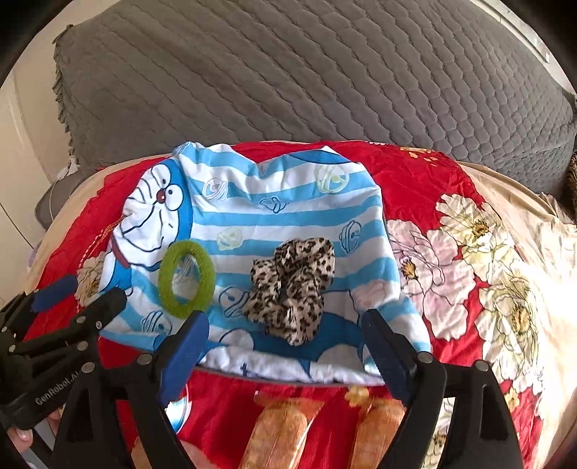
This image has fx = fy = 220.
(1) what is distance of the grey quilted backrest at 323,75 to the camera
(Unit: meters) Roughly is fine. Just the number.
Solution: 0.35
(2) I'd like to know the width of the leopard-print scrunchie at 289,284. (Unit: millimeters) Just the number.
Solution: 65
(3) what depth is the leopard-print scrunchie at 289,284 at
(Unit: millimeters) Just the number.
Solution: 193
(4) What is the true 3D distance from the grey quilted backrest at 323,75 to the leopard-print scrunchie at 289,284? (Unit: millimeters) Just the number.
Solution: 437
